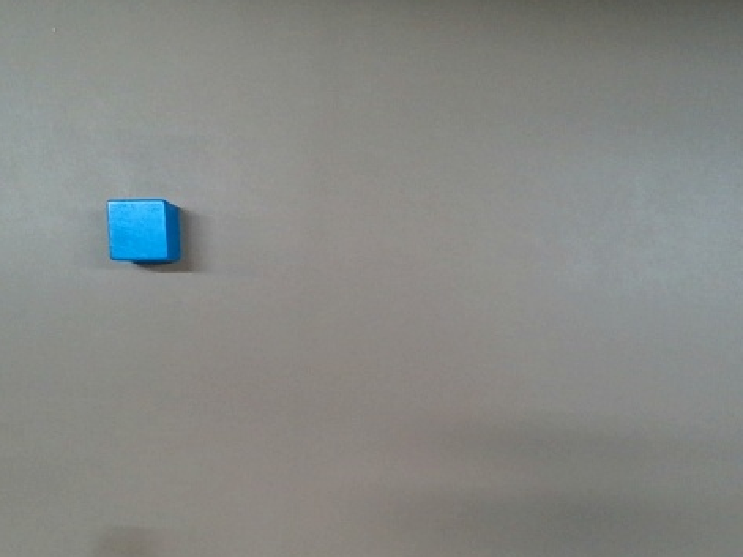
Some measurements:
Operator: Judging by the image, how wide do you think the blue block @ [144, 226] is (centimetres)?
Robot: 5.7 cm
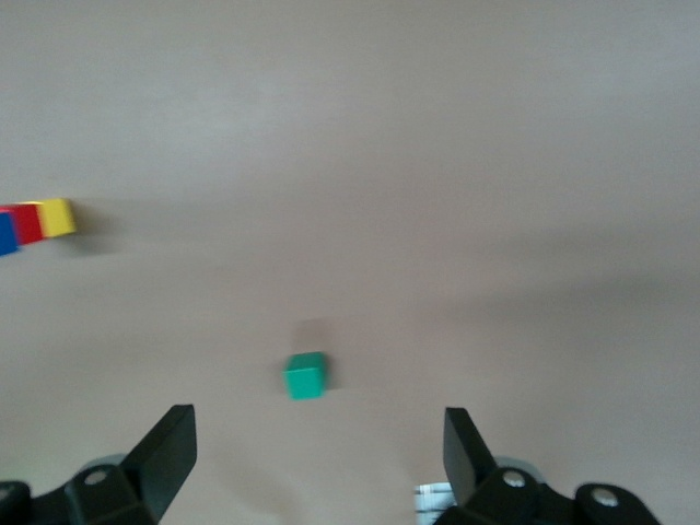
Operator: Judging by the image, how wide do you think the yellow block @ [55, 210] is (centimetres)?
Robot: 4.6 cm
